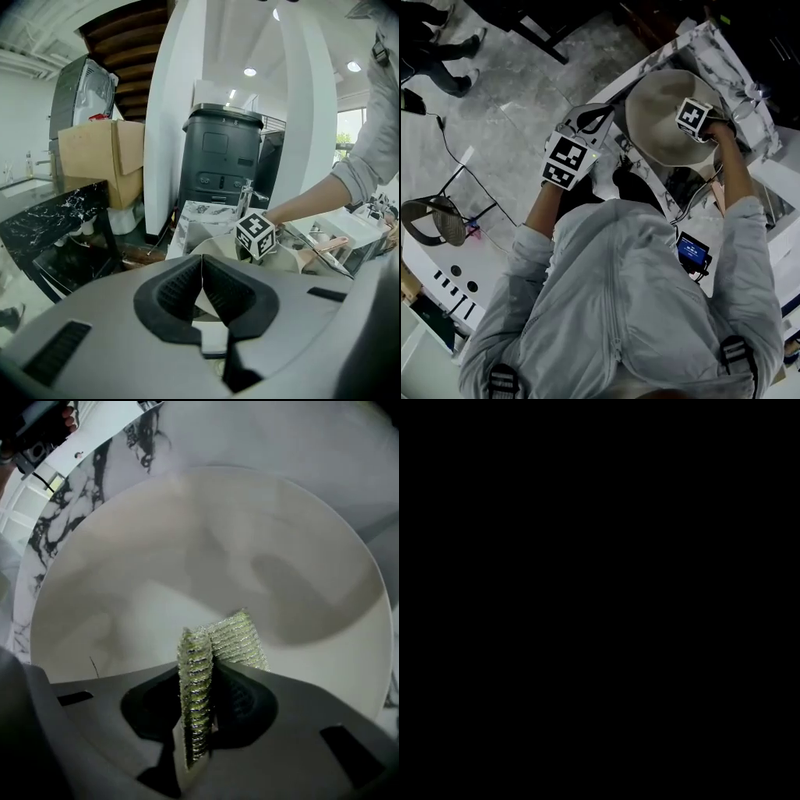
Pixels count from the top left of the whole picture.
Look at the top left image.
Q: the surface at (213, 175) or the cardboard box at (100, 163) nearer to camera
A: cardboard box at (100, 163)
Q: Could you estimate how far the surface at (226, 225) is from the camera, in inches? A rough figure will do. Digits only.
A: 17
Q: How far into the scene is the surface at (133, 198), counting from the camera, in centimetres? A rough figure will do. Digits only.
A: 71
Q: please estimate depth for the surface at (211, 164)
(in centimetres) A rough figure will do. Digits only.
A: 77
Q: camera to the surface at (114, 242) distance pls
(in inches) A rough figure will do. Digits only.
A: 25
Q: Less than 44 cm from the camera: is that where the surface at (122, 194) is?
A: No.
